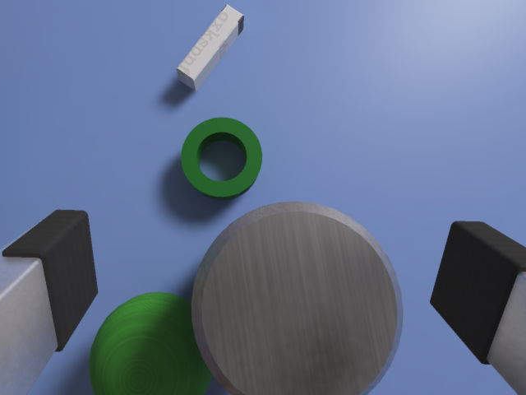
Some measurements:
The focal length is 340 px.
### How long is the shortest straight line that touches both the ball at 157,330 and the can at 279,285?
6 millimeters

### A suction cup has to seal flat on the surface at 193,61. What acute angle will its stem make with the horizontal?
90 deg

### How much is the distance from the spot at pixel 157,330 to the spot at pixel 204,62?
166 millimeters

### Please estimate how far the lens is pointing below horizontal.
81 deg

